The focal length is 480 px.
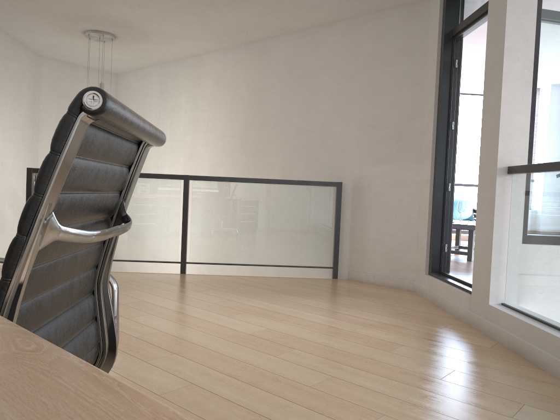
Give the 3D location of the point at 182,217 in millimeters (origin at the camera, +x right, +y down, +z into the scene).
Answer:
(-979, 74, 4890)

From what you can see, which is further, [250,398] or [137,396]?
[250,398]

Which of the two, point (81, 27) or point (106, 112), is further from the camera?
point (81, 27)

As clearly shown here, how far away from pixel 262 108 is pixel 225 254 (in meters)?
1.93

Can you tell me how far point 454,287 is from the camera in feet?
12.2

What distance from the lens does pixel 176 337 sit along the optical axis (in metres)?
2.82

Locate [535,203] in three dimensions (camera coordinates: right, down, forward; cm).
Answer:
(150, -4, 285)

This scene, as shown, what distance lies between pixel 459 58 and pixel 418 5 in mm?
747

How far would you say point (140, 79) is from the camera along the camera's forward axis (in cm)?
756

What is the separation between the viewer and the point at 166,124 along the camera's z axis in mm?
7120

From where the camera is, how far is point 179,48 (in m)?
6.39

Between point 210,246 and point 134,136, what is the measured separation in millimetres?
4108

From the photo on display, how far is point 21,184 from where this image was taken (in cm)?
666

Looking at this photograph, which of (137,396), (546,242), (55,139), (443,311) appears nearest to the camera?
(137,396)

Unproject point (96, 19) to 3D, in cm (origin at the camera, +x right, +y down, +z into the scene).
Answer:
(-204, -212, 539)

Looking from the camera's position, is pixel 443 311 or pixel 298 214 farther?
pixel 298 214

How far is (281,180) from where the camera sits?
195 inches

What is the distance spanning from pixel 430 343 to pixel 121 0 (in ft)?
13.9

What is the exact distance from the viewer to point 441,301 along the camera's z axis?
3.88 metres

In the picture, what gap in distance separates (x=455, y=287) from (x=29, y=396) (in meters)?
3.80

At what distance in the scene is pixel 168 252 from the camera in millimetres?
4920

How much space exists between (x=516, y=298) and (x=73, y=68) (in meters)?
7.00

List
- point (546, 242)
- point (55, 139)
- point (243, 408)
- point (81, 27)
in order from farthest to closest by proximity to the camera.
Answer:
point (81, 27) > point (546, 242) > point (243, 408) > point (55, 139)
